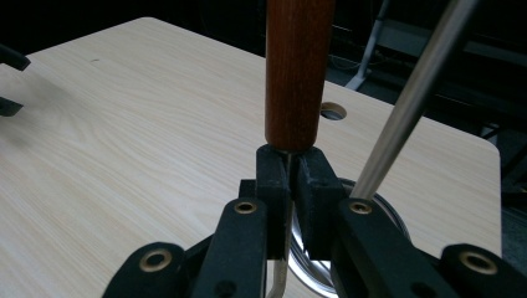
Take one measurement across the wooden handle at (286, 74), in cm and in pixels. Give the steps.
Real size ~ 1.7 cm
Opposite edges: (266, 74), (323, 76)
Apparent size = sqrt((323 - 266)**2 + (76 - 74)**2) = 57 px
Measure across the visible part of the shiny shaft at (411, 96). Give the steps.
Real size ~ 1.5 cm
Opposite edges: (402, 91), (424, 103)
Apparent size = sqrt((424 - 402)**2 + (103 - 91)**2) = 25 px
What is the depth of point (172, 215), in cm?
29.8
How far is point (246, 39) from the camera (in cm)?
161.7
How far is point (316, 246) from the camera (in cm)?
7.9
